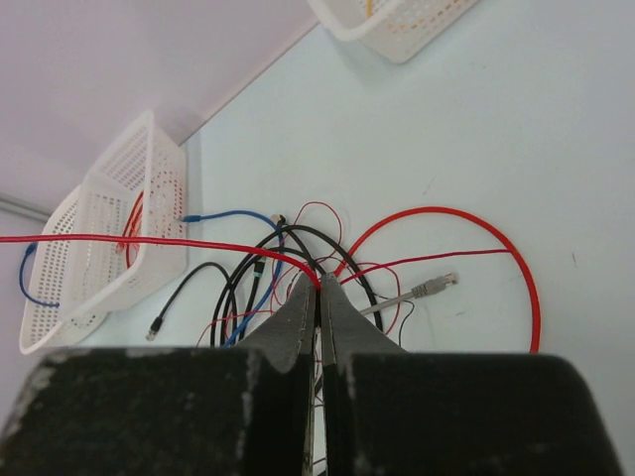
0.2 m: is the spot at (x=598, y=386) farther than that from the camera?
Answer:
yes
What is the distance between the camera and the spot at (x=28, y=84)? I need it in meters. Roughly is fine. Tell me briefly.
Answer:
The z-distance from the camera to the spot at (x=28, y=84) is 0.68 m.
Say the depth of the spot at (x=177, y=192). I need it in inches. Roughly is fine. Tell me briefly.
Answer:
The camera sees the spot at (x=177, y=192) at a depth of 27 in.
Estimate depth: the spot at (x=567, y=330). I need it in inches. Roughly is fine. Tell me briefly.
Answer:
The z-distance from the camera to the spot at (x=567, y=330) is 12 in.
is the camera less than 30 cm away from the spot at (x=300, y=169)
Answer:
no
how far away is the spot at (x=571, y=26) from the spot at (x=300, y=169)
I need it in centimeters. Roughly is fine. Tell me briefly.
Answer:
The distance of the spot at (x=300, y=169) from the spot at (x=571, y=26) is about 35 cm.
